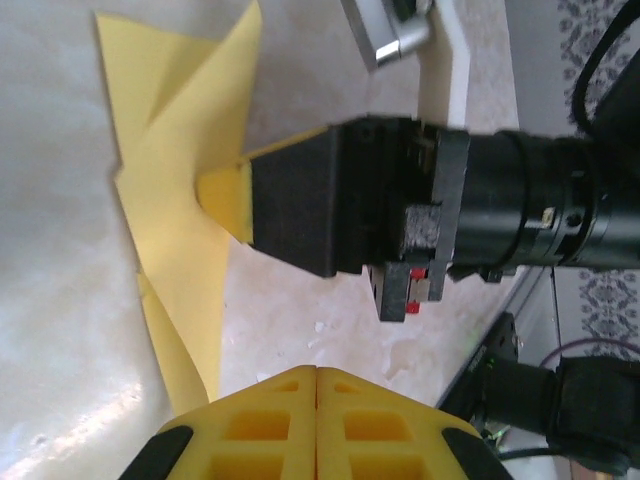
* **the paper at pixel (170, 190) or the spot at pixel (24, 198) nearer camera:** the spot at pixel (24, 198)
* **camera range to the spot at pixel (545, 297):** 59.7 centimetres
* **the spot at pixel (342, 394) observed depth:** 7.6 centimetres
